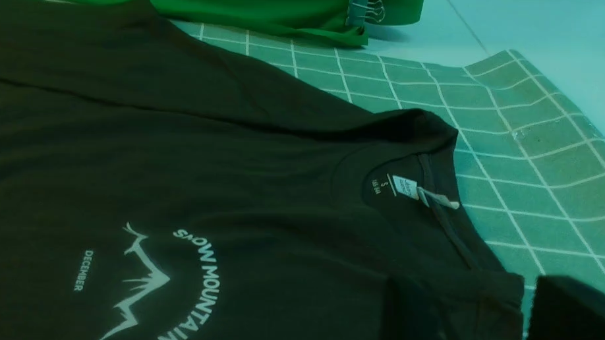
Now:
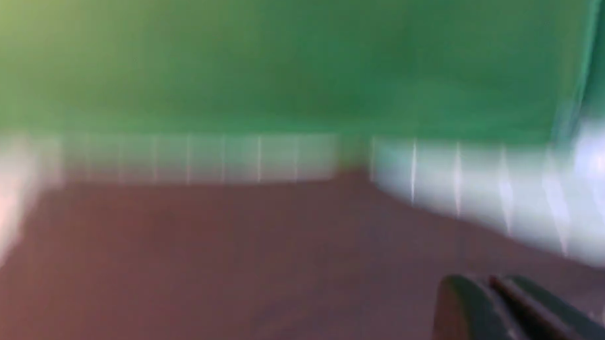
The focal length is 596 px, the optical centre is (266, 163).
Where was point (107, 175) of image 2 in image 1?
out of view
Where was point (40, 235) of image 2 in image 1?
out of view
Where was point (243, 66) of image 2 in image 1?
out of view
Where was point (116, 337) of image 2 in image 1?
out of view
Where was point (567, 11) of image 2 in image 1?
out of view
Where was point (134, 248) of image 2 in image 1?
out of view
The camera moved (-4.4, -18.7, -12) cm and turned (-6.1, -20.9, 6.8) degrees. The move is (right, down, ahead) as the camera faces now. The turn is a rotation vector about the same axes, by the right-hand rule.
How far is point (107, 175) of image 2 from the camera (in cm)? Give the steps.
Same point in image 1: out of view, so can't triangulate
Depth by eye ~ 74.9 cm
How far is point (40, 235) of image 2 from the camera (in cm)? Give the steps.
Same point in image 1: out of view, so can't triangulate
Depth by eye ~ 67.8 cm
